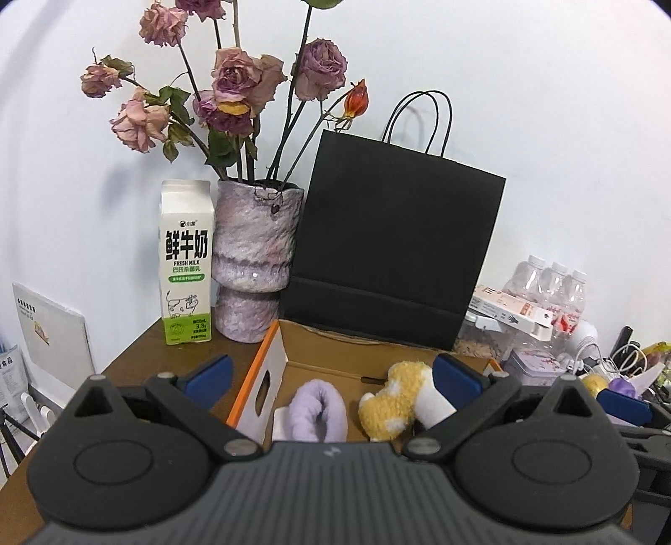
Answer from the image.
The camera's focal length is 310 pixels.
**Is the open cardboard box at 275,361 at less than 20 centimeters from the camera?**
No

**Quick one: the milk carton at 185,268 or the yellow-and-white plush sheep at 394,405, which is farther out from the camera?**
milk carton

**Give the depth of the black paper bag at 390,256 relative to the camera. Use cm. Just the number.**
40.6

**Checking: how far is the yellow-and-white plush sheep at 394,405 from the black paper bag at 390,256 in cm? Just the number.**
19.0

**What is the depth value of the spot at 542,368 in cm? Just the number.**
42.8

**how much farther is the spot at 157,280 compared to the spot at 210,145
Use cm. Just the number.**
20.6

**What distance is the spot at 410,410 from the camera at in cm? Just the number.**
30.7

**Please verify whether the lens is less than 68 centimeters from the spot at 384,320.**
Yes

